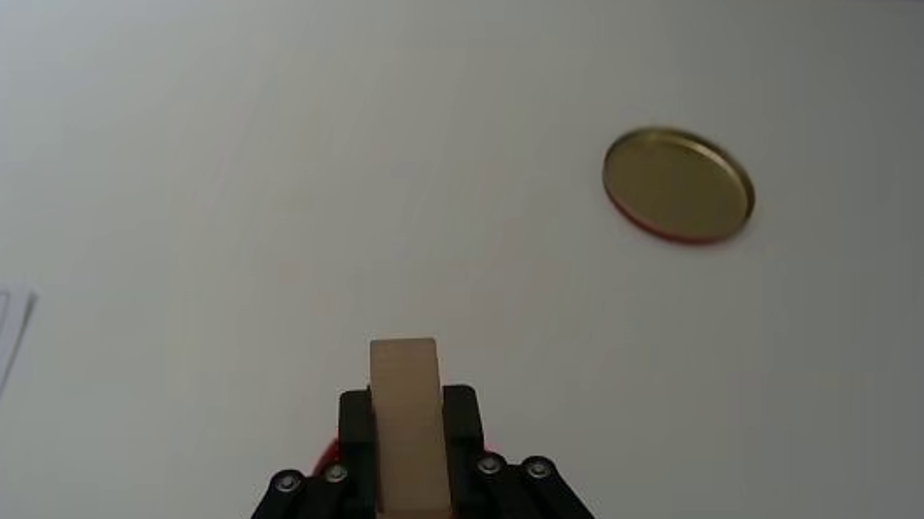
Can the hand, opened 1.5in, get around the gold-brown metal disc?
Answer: No
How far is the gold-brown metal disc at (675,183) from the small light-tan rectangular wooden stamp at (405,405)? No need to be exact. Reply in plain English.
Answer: Estimated: 7in.
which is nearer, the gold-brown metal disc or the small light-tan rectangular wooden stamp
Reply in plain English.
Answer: the small light-tan rectangular wooden stamp
